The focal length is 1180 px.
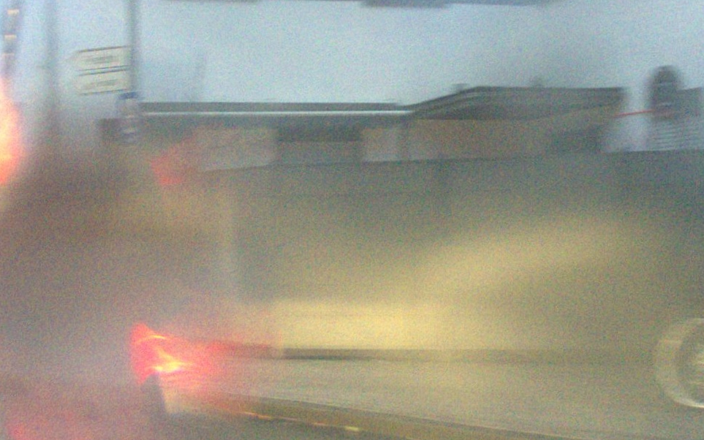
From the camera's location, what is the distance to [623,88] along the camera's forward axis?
53.5 feet

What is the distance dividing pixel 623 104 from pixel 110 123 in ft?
23.9

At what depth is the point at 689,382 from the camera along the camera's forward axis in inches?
359

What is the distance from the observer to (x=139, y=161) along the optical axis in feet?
45.5

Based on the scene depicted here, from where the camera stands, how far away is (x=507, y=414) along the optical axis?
29.5 feet

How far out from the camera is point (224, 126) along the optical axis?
17310 millimetres

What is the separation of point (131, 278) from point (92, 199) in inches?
49.8

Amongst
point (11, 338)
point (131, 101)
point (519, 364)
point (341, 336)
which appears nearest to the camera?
point (519, 364)

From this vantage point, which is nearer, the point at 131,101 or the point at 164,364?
the point at 164,364

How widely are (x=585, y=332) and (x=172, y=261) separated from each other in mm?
5085

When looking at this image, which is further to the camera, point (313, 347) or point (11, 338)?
point (11, 338)

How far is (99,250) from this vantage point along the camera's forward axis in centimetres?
1543

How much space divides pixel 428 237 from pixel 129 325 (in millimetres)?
4699

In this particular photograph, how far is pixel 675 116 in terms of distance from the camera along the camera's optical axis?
1414cm

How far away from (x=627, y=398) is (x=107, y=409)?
14.7ft

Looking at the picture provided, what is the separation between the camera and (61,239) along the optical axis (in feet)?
53.3

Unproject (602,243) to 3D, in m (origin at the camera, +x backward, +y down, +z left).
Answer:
(-11.66, 0.22, -2.47)

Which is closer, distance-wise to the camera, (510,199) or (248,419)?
(248,419)

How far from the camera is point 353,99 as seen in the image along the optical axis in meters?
18.1

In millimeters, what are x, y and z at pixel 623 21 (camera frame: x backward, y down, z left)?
(-16390, -2623, -3763)

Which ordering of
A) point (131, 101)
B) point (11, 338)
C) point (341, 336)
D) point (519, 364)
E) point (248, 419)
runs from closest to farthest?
1. point (248, 419)
2. point (519, 364)
3. point (341, 336)
4. point (131, 101)
5. point (11, 338)

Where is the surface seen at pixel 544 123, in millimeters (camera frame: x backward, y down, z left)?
(-18755, -1449, -3055)

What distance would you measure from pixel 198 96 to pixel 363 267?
19.7ft
